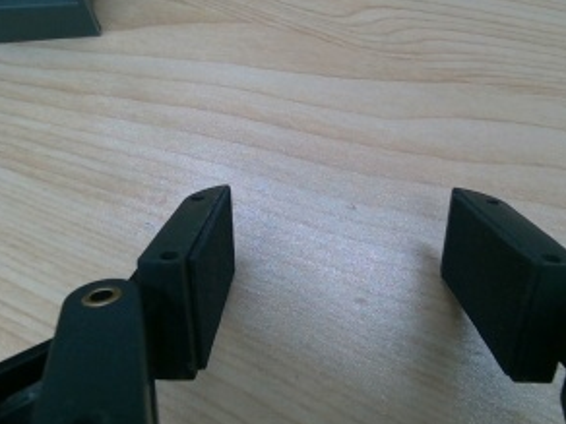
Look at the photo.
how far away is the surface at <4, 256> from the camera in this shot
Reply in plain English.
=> The distance between the camera and the surface at <4, 256> comes out to 11.5 centimetres.
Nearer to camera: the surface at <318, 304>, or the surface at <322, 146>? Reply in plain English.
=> Out of the surface at <318, 304> and the surface at <322, 146>, closest to the camera is the surface at <318, 304>.
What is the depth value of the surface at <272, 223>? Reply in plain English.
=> The camera sees the surface at <272, 223> at a depth of 11.6 centimetres.
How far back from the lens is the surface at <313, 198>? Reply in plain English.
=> From where the picture was taken, the surface at <313, 198> is about 12.0 centimetres away.
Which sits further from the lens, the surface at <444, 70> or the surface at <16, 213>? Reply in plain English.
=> Comparing the surface at <444, 70> and the surface at <16, 213>, the more distant object is the surface at <444, 70>.
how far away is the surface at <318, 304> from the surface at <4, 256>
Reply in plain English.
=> From the surface at <4, 256> to the surface at <318, 304> it is 8.4 centimetres.
